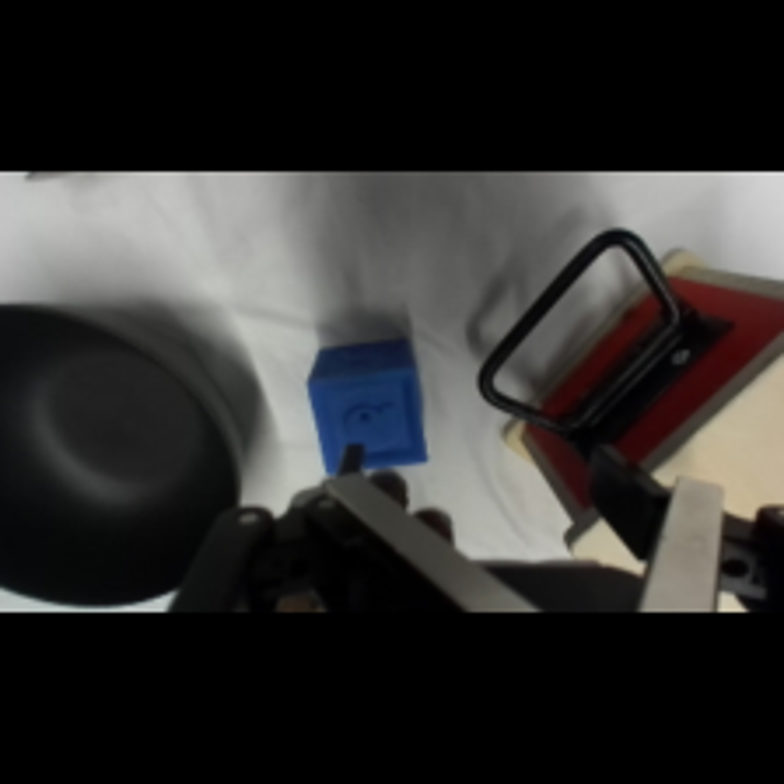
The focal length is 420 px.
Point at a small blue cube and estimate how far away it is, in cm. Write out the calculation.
Location: (369, 397)
Edge pixels: (316, 413), (420, 400)
Apparent size = √((420 − 316)² + (413 − 400)²) = 105 px
Physical size ≈ 5.2 cm
Depth = focal length × physical size / apparent size = 420 × 5.2 / 105 = 20.8 cm
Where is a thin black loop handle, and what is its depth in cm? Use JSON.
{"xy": [638, 250], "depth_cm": 18.0}
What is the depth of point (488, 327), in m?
0.249
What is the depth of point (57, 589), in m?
0.240
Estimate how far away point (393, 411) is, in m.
0.214
